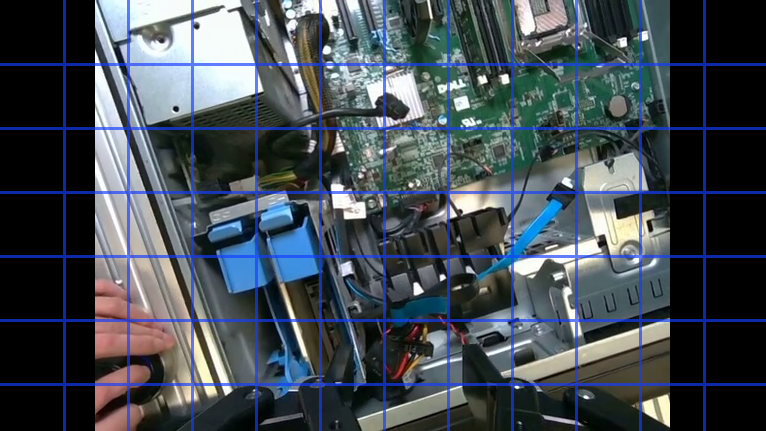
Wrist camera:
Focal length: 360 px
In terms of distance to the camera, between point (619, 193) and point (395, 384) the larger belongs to point (619, 193).
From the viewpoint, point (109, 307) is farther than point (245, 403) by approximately 22.6 cm.
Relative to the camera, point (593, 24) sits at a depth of 33.1 cm.
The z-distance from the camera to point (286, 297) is 19.6 cm.
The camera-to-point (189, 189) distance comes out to 20.1 cm.
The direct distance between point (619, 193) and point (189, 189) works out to 29.3 cm.
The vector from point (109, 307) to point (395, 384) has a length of 27.2 cm.
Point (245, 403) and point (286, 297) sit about 10.9 cm from each other.
